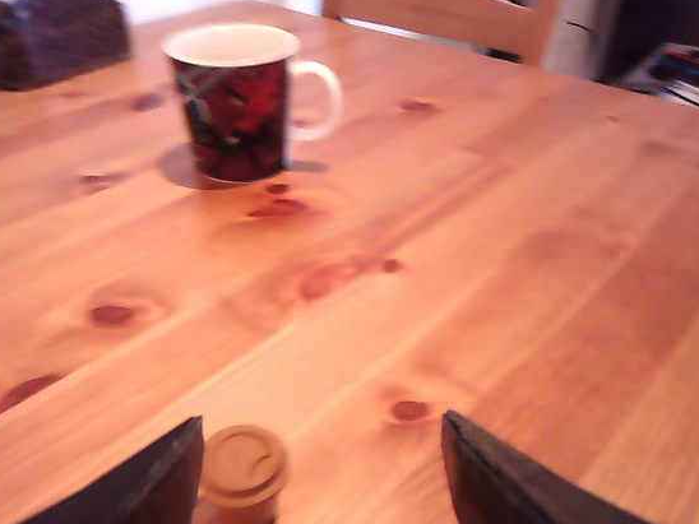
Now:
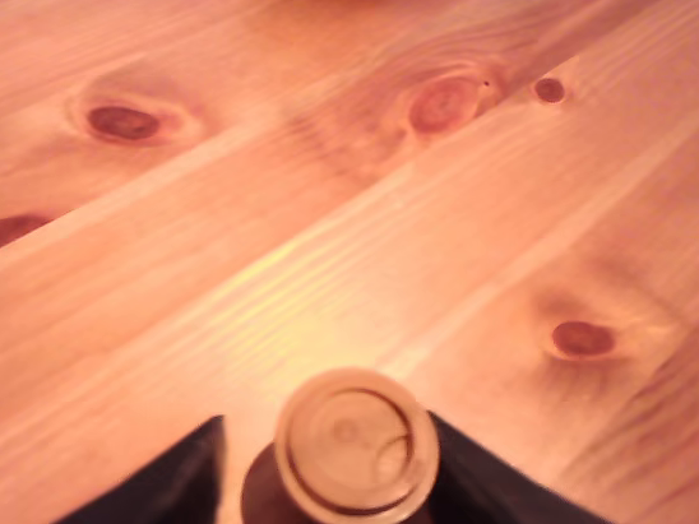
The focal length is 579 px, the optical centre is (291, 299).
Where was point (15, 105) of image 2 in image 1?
[41, 311]
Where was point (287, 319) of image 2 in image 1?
[216, 418]
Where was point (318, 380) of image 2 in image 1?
[220, 431]
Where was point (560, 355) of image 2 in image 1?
[394, 421]
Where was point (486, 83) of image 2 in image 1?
[349, 266]
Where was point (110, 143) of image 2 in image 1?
[102, 327]
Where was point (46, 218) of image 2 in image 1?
[60, 376]
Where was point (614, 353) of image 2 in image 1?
[429, 417]
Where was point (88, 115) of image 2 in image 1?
[88, 312]
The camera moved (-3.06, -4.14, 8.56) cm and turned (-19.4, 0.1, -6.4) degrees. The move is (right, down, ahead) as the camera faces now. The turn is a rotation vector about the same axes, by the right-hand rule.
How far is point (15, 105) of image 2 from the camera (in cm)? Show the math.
Same point in image 1: (41, 311)
Lens distortion: small
Without the rotation = (41, 311) rotated by (19.4, -0.1, 6.4) degrees = (36, 78)
Parallax in y = 78 - 105 = -27 px
Pixels from centre = 78 - 299 = -221 px
Depth = (focal length * move down - pixels from centre * move ahead) / parallax = (579 * (-4.14) - (-221) * 8.56) / (-27) = (-2397.06 - (-1891.76)) / (-27) = -505.3 / (-27) = 18.7 cm
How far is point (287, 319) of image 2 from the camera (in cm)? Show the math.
Same point in image 1: (216, 418)
Lens distortion: small
Without the rotation = (216, 418) rotated by (19.4, -0.1, 6.4) degrees = (214, 211)
Parallax in y = 211 - 319 = -108 px
Pixels from centre = 211 - 299 = -88 px
Depth = (focal length * move down - pixels from centre * move ahead) / parallax = (579 * (-4.14) - (-88) * 8.56) / (-108) = (-2397.06 - (-753.28)) / (-108) = -1643.78 / (-108) = 15.2 cm
